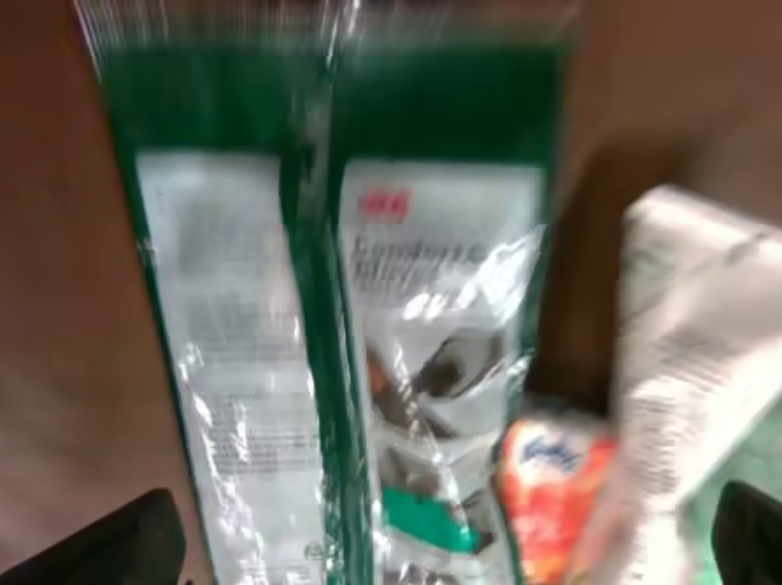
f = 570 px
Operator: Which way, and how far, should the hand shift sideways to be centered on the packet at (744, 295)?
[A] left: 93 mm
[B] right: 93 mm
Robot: B
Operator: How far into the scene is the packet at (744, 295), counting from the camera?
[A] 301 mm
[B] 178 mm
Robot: B
